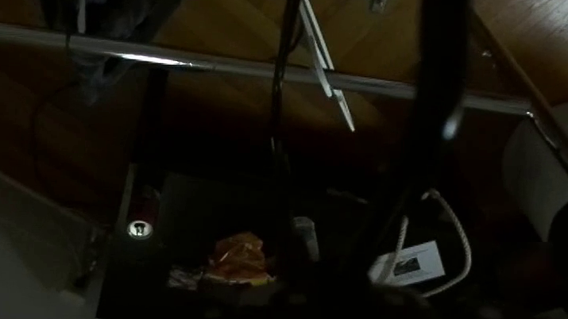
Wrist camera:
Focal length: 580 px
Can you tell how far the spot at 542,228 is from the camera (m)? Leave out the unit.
1.600
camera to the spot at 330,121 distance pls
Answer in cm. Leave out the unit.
171.9
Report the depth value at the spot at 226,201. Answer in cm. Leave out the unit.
130.6
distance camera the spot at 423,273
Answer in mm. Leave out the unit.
1479
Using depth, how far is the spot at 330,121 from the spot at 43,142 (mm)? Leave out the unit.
852
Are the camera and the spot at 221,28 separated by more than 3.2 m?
no
